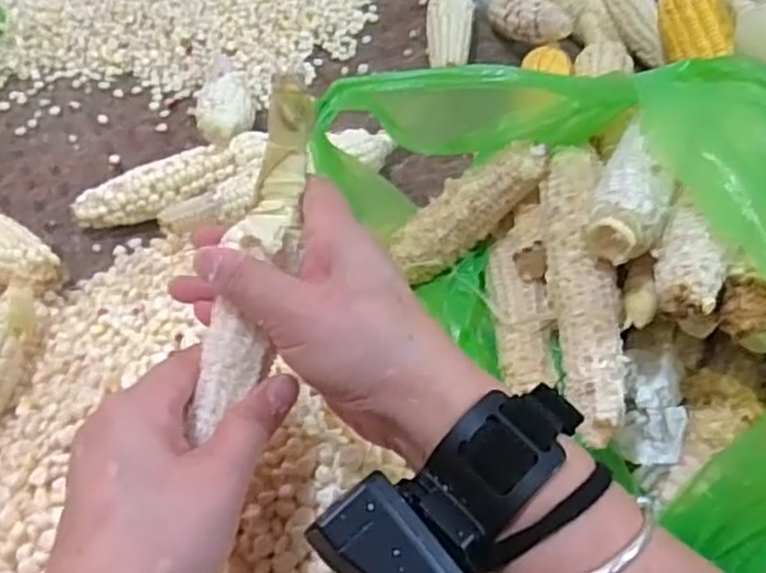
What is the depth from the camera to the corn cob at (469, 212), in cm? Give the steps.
Edge pixels: (407, 280), (543, 144)
True size across the view ≈ 11.5 cm
Size in the image = sqrt((543 - 407)^2 + (280 - 144)^2) = 192 px
Focal length ≈ 740 px
Depth = focal length * true size / size in the image = 740 * 11.5 / 192 = 44.3 cm
